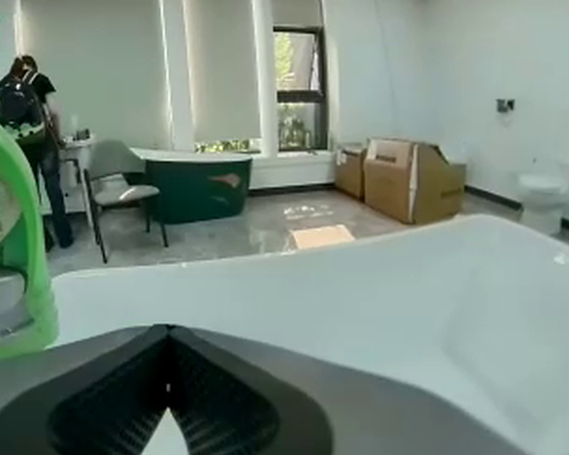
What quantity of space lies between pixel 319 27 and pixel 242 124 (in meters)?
1.46

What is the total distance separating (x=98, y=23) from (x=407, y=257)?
3.11 meters

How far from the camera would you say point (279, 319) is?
2.380ft

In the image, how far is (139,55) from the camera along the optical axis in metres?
2.22

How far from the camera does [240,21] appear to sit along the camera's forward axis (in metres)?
2.50

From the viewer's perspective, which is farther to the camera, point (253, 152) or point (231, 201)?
point (253, 152)

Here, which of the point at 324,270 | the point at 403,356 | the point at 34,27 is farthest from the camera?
the point at 34,27

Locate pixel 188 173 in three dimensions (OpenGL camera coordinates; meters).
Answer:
(-0.714, 0.413, -2.047)

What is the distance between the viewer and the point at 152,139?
257.9 cm

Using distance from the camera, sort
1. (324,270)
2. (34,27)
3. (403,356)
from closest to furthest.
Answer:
(324,270)
(403,356)
(34,27)

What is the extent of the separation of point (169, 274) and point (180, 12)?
2764 mm

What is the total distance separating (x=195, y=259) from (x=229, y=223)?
622mm

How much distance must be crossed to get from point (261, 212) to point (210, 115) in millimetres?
1152

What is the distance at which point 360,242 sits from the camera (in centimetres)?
80.2

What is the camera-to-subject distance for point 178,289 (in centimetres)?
59.2

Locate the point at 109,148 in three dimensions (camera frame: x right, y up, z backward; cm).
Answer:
(-121.1, 56.0, -168.7)

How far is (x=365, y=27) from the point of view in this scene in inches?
116.81

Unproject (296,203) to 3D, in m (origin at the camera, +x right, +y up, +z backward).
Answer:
(0.122, 0.236, -2.889)

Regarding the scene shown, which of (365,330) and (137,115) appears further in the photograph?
(137,115)

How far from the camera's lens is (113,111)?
230.5 centimetres

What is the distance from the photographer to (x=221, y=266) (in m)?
0.65

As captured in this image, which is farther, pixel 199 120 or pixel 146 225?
pixel 199 120

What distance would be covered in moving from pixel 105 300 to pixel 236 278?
0.30 m
